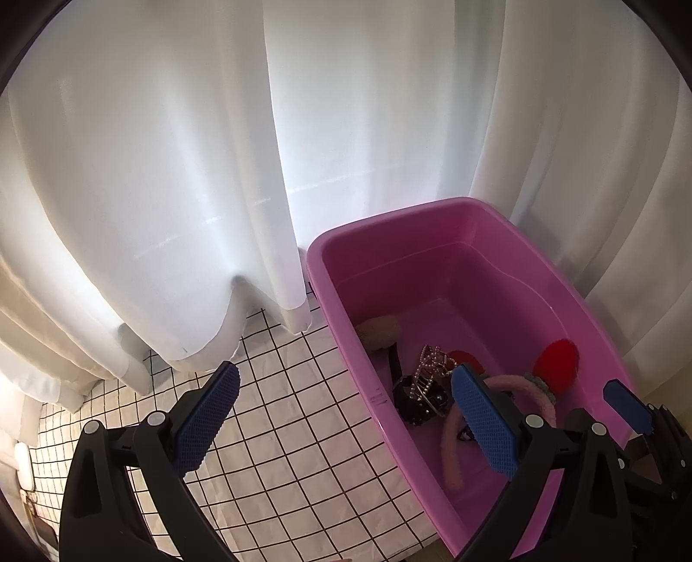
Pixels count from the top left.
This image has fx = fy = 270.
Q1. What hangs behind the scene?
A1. White curtains

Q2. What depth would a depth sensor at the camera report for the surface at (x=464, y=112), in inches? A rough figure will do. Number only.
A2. 11

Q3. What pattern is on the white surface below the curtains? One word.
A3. Grid

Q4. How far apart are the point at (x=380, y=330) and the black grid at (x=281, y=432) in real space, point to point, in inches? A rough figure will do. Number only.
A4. 8

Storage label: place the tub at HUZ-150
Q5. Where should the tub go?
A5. HUZ-150

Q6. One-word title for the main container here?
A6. Bin

